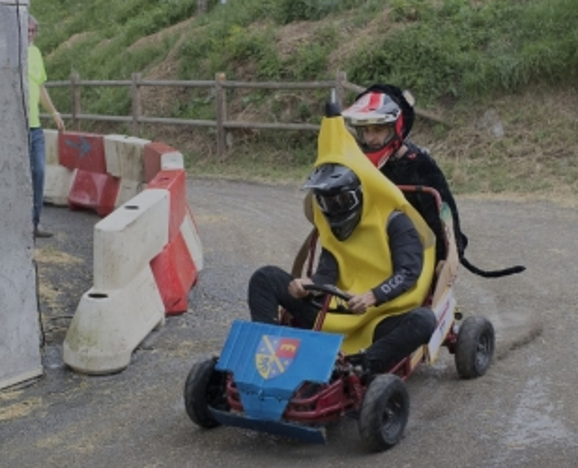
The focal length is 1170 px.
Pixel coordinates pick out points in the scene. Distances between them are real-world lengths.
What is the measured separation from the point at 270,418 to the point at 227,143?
1400 centimetres

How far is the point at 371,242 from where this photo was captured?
6.89 metres

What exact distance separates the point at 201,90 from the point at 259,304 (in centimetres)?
1495

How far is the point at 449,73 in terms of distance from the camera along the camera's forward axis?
18330 millimetres

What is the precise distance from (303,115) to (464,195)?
481 cm

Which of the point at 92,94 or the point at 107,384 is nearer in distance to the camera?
the point at 107,384

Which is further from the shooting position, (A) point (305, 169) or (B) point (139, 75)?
(B) point (139, 75)

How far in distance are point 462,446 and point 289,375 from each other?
987 mm

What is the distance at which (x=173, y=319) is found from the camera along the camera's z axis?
9.08 meters

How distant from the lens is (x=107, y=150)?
13.8m

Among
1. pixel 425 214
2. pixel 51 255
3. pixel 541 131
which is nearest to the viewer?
pixel 425 214

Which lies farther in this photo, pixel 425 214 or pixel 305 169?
pixel 305 169

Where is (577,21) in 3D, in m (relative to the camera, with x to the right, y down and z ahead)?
(4.41, -3.25, 17.92)

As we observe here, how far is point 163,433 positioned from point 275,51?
14.9 m

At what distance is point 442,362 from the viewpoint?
7.75 metres

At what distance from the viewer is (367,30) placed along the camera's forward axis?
790 inches

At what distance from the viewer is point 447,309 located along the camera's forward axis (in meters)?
7.23

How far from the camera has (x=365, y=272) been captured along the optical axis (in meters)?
6.91

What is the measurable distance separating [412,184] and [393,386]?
1691mm

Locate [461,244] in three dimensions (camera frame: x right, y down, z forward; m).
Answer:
(1.11, 0.07, 7.51)

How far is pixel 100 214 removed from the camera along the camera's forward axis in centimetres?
1406

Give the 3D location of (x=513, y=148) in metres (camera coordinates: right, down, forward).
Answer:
(3.20, -1.21, 16.66)

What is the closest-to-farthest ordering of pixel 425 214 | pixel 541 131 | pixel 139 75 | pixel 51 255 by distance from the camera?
pixel 425 214
pixel 51 255
pixel 541 131
pixel 139 75
